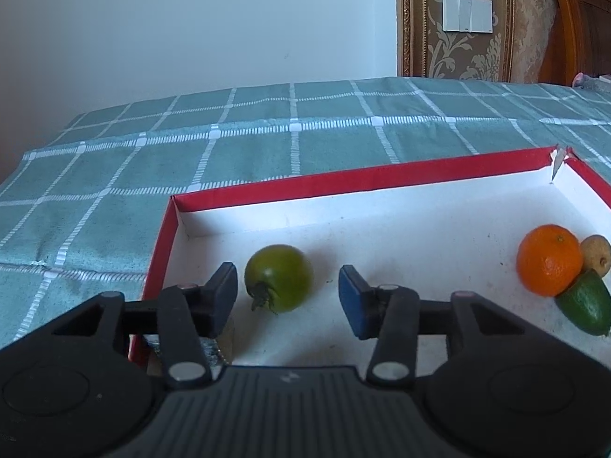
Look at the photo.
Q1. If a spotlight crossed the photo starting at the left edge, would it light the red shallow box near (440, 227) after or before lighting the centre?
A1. After

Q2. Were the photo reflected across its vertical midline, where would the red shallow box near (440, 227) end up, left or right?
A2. Left

